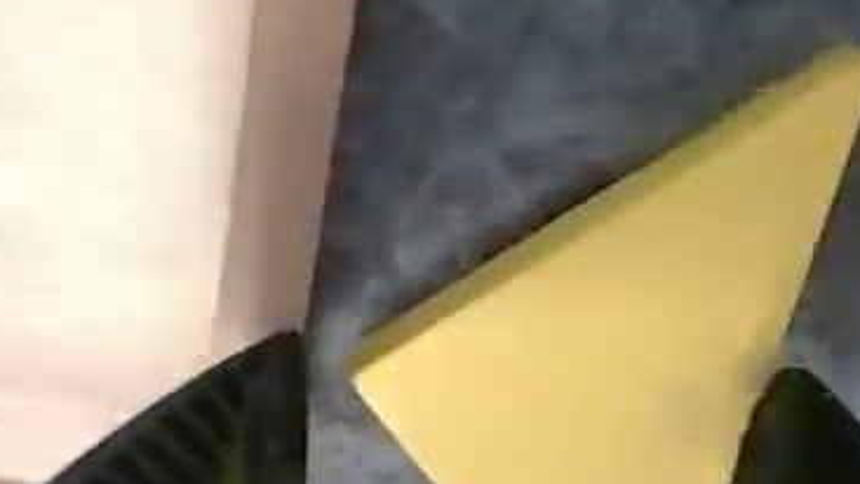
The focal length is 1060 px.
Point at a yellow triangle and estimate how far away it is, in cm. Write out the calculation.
Pixel: (574, 393)
Opposite edges: (460, 284), (761, 391)
Span in pixels = √((761 − 460)² + (391 − 284)²) = 319 px
Physical span ≈ 3.7 cm
Distance from the camera = focal length × physical span / span in pixels = 1060 × 3.7 / 319 = 12.3 cm
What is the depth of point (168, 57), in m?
0.120
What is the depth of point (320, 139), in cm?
11.6
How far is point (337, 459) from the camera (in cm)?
14.4
